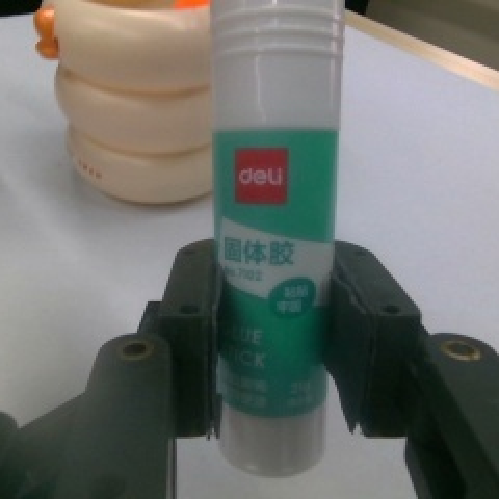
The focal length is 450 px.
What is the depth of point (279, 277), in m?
0.087
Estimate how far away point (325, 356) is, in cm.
9.3
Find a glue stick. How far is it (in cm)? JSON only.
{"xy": [277, 36], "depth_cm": 7.8}
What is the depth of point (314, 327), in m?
0.091
